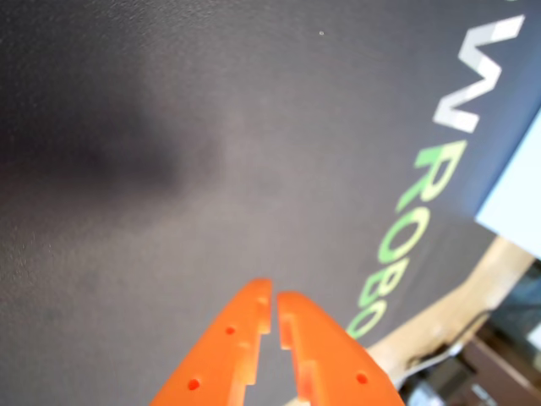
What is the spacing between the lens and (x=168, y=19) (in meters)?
0.086

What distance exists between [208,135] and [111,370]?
18.4 cm

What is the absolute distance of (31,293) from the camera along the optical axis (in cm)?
10.7

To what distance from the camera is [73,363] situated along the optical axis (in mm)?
136

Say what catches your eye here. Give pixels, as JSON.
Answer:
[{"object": "bin", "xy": [515, 211]}]

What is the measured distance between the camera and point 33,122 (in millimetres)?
81

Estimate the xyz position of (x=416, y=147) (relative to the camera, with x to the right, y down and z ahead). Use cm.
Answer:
(14.6, -5.3, 19.9)

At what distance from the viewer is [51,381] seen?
13.4 cm

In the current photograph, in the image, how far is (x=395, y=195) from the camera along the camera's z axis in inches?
8.65

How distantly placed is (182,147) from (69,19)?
59 millimetres

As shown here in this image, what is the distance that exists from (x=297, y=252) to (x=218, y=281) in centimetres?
7.3

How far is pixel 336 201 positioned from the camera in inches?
7.17

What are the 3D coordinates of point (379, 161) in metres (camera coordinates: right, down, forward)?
(0.101, -0.037, 0.184)

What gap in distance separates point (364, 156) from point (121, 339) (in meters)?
0.229

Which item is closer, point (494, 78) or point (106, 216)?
point (106, 216)

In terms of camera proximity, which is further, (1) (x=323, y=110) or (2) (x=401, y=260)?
(2) (x=401, y=260)

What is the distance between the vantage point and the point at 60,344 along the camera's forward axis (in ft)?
0.413

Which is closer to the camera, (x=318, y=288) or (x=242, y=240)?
(x=242, y=240)
